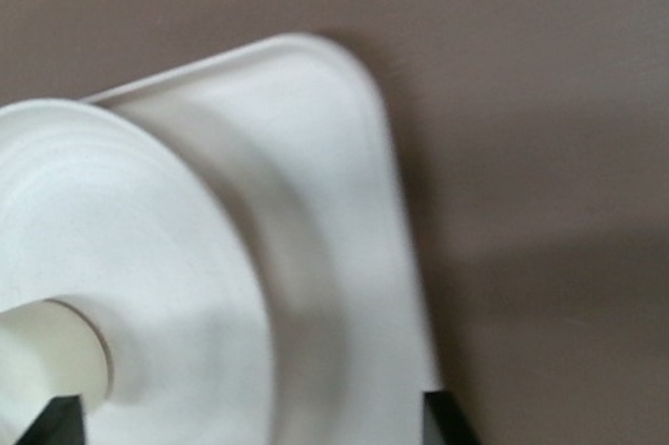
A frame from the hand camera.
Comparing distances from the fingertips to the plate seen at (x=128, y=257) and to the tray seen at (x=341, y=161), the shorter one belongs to the tray.
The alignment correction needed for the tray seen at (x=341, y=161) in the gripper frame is 0.03 m right and 0.06 m up.
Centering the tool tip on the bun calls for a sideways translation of 0.10 m left.
